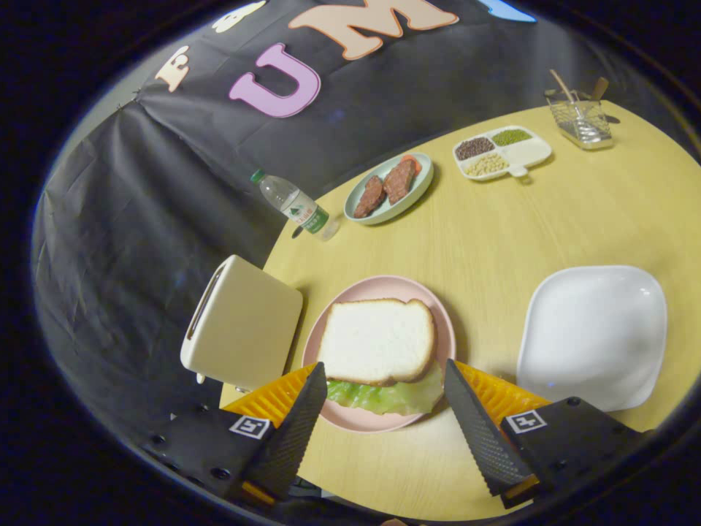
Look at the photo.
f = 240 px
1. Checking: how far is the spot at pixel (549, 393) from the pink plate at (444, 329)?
0.124 m
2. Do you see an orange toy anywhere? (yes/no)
no
